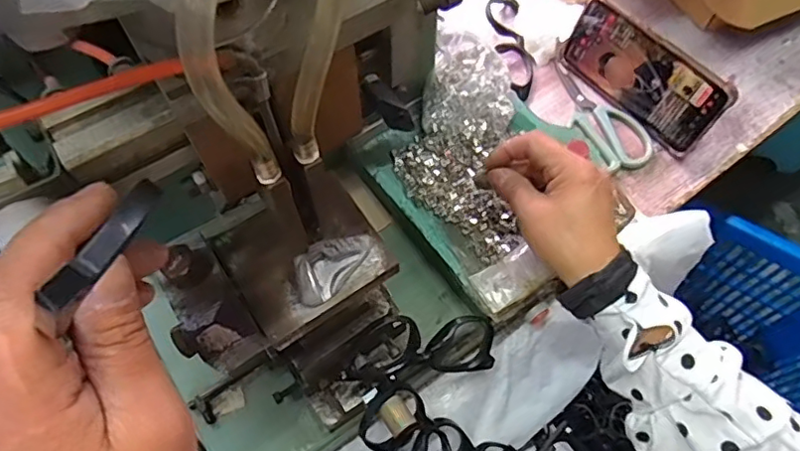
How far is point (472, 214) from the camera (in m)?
0.44
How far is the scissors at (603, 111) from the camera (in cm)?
57.0
